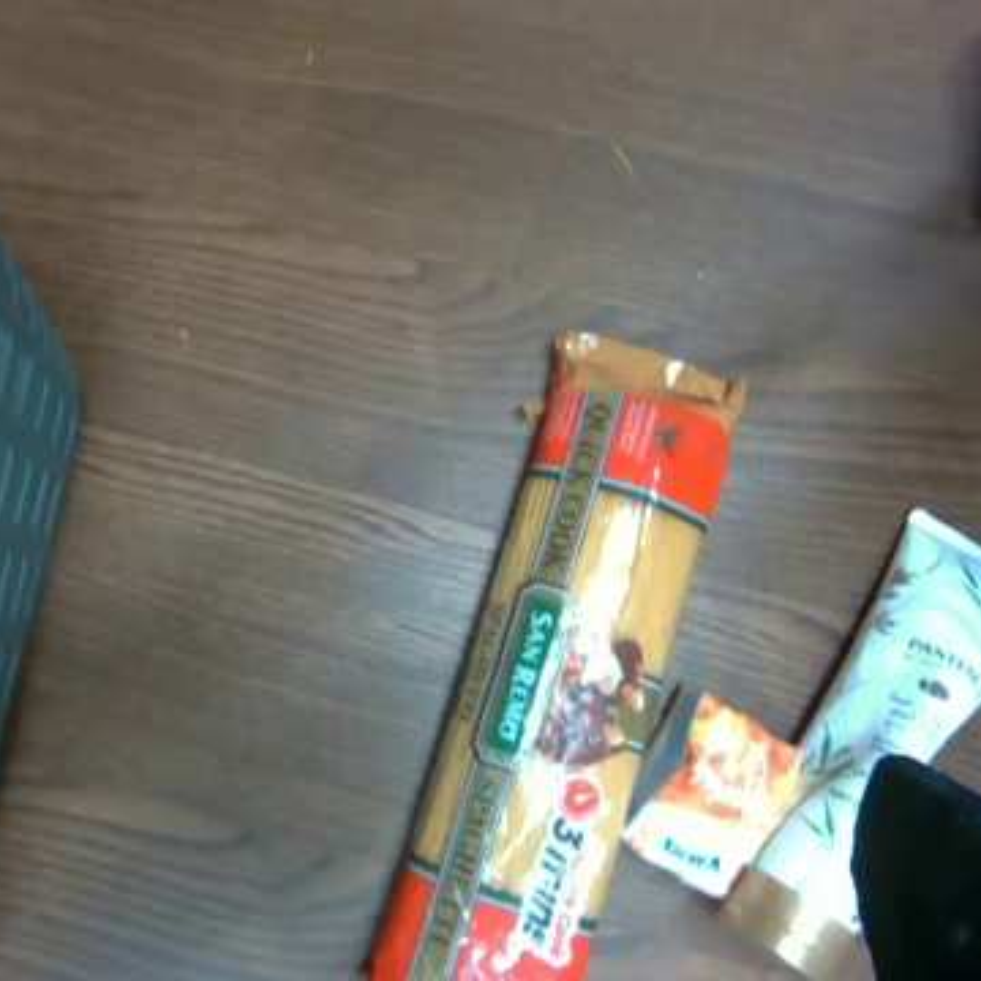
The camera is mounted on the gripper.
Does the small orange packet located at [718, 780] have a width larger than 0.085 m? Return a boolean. false
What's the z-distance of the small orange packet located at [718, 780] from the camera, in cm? I'd estimate 37.1 cm.
